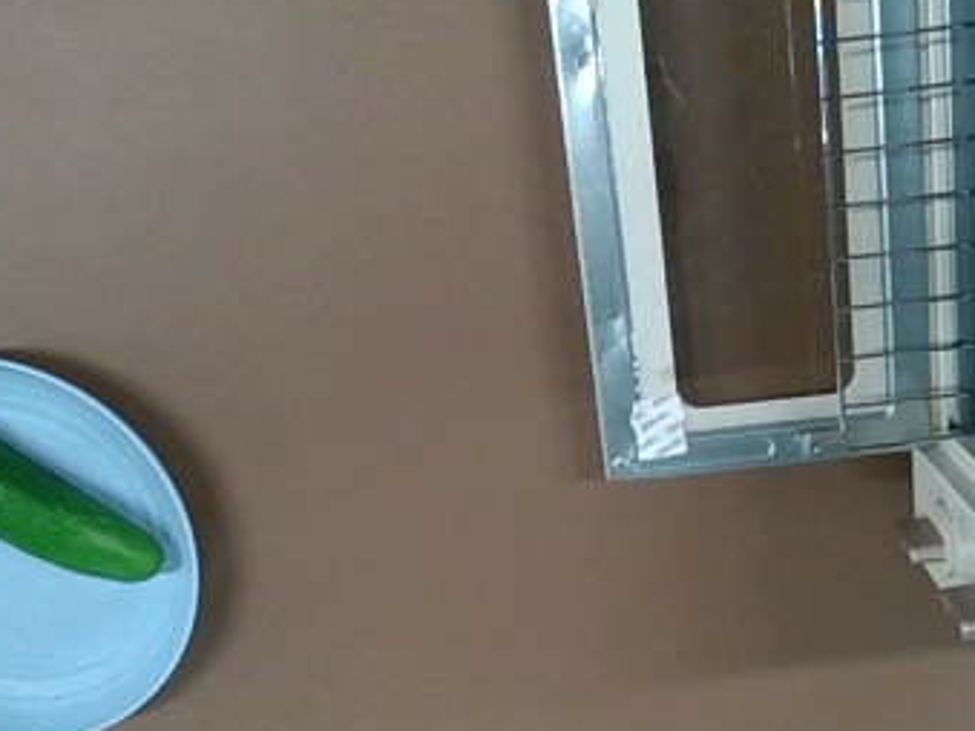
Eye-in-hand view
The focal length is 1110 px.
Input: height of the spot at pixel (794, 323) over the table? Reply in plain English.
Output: Its height is 0.0 inches.
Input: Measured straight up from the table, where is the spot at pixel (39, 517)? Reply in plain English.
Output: Its height is 1.5 inches.
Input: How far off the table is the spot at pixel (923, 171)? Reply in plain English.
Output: It's 1.6 inches up.
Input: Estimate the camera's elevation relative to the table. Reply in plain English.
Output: The camera is at 22.2 inches.
